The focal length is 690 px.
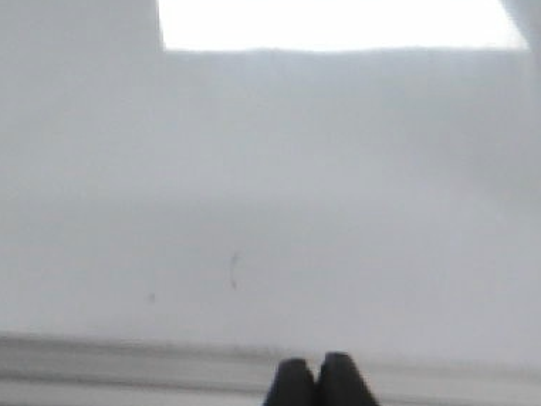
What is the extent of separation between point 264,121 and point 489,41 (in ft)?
0.230

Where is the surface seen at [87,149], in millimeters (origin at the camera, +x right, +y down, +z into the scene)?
(-53, -15, 209)

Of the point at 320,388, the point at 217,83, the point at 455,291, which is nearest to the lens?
the point at 320,388

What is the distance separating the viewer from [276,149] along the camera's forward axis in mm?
204

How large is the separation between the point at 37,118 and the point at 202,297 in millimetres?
72

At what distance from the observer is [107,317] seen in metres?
0.196

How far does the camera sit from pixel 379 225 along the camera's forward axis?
19.5 centimetres

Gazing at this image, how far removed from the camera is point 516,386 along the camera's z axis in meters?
0.176

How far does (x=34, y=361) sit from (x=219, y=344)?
0.162 ft

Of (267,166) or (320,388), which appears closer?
(320,388)

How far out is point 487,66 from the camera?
0.660 feet

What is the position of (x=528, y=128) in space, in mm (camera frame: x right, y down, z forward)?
(74, -21, 196)

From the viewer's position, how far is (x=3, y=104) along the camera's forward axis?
0.212 metres

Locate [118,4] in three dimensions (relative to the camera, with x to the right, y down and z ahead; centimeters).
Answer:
(-4.5, -6.0, 21.6)

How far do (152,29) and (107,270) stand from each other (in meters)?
0.073

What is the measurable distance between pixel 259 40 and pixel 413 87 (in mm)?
48

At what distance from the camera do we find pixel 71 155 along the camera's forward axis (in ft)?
0.685

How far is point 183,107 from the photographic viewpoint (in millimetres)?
209

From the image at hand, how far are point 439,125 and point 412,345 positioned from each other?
0.209ft

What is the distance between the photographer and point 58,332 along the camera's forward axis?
0.195m

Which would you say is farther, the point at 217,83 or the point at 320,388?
the point at 217,83

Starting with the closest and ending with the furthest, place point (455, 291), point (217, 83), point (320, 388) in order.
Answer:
point (320, 388), point (455, 291), point (217, 83)

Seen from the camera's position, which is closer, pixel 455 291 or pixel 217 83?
pixel 455 291
